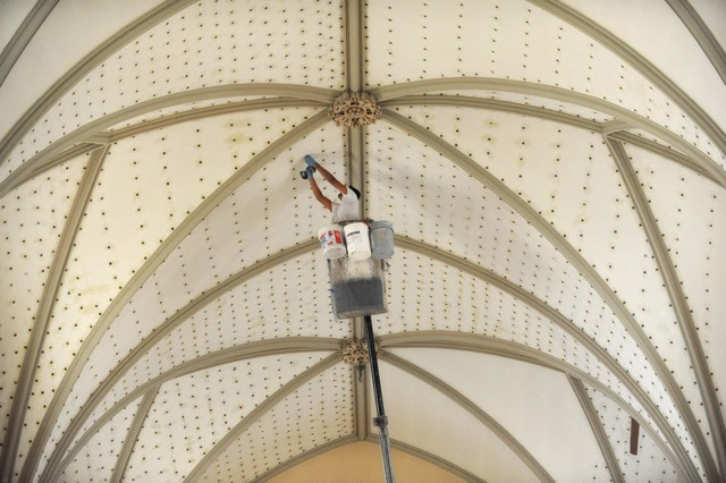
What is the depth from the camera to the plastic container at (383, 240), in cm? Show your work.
Edge pixels: (381, 220), (383, 260)
Physical span parallel to the image plane: about 35.0 cm
Span in the image = sqrt((383 - 381)^2 + (260 - 220)^2) = 40 px
Focal length: about 900 px
Distance = focal length * physical span / span in the image = 900 * 35.0 / 40 = 787.5 cm
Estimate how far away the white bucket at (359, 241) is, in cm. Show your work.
Edge pixels: (355, 221), (360, 261)
Physical span parallel to the image plane: about 34.0 cm
Span in the image = sqrt((360 - 355)^2 + (261 - 221)^2) = 40 px
Distance = focal length * physical span / span in the image = 900 * 34.0 / 40 = 765.0 cm
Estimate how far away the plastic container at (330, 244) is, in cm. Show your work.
Edge pixels: (328, 225), (335, 259)
Physical span parallel to the image plane: about 31.5 cm
Span in the image = sqrt((335 - 328)^2 + (259 - 225)^2) = 35 px
Distance = focal length * physical span / span in the image = 900 * 31.5 / 35 = 810.0 cm
